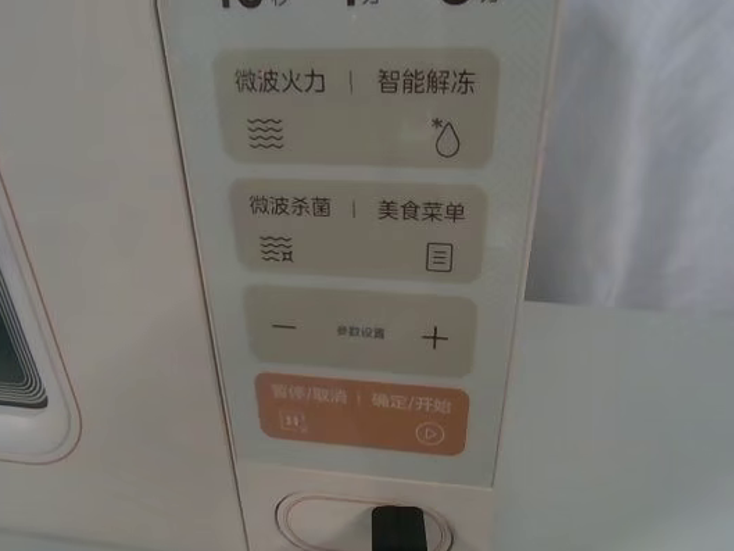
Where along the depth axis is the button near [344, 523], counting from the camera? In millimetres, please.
175 mm.
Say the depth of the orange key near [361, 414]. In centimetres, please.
15.1 cm.
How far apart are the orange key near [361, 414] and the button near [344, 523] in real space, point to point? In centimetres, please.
4.6 cm.
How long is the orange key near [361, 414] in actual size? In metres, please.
0.059 m.
